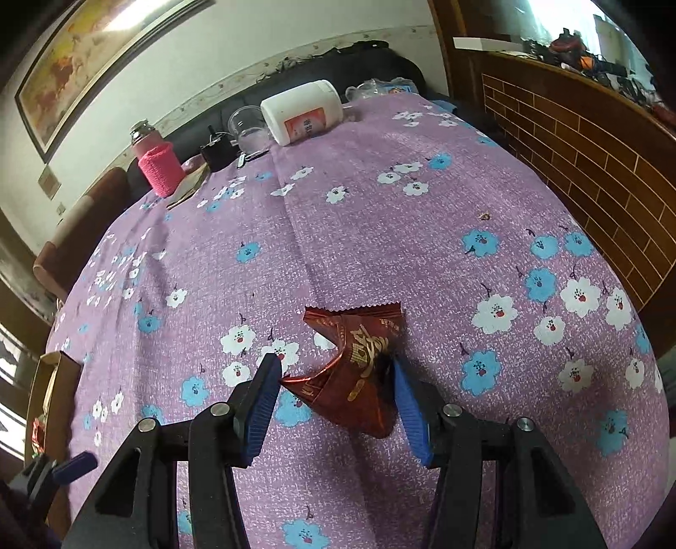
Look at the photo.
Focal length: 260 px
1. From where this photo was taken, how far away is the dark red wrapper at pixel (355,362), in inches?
Along the camera's viewing axis, the dark red wrapper at pixel (355,362) is 4.1 inches out.
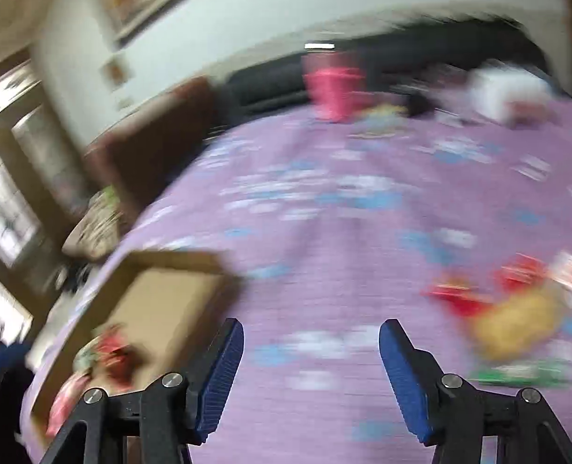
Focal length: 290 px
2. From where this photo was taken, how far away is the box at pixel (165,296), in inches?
Along the camera's viewing axis, the box at pixel (165,296) is 12.9 inches out.
